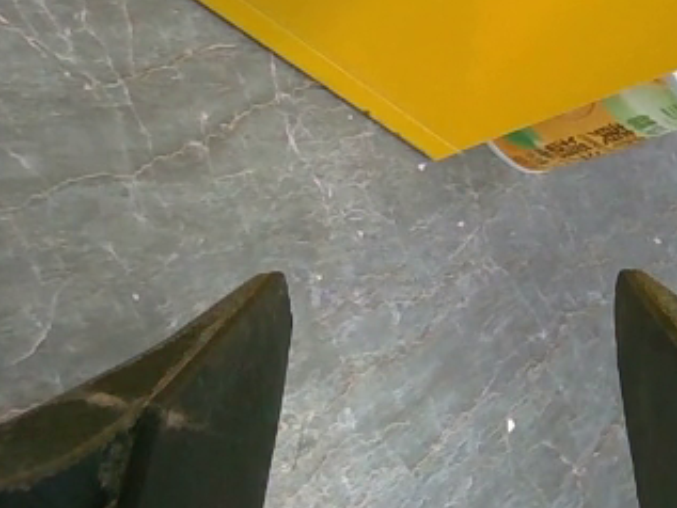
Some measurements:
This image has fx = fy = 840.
Query: Report the depth value at pixel [374, 92]. Report lengths in millimetres.
Result: 265 mm
Query: How far from the camera would you say pixel [464, 481] is, in millimetres?
Result: 276 mm
Query: How much greater is the camera distance to pixel [573, 393] than to pixel [334, 80], in millimetres?
Result: 59 mm
Query: what depth is pixel [144, 410] at
Report lengths in millimetres.
Result: 91 mm
Query: Which is nearer in depth, pixel [69, 338] or pixel [315, 193]?
Result: pixel [69, 338]
